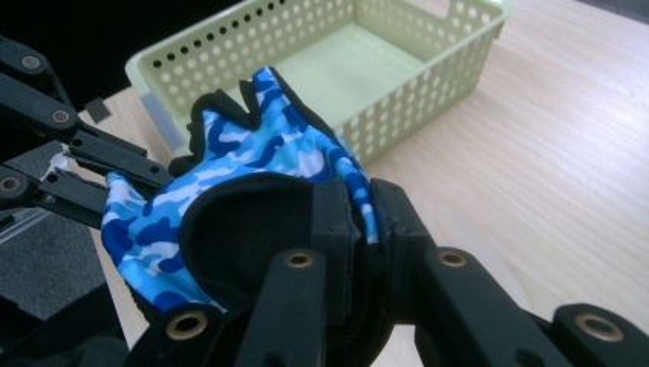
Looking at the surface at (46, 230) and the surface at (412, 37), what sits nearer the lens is the surface at (412, 37).
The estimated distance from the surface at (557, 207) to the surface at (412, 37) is 23.7 cm.
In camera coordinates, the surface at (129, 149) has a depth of 13.7 cm.
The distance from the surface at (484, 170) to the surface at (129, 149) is 27.0 cm.
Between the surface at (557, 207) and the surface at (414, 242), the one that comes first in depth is the surface at (414, 242).
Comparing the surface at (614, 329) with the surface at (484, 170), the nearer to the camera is the surface at (614, 329).
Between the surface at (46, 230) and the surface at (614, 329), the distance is 149.9 cm.
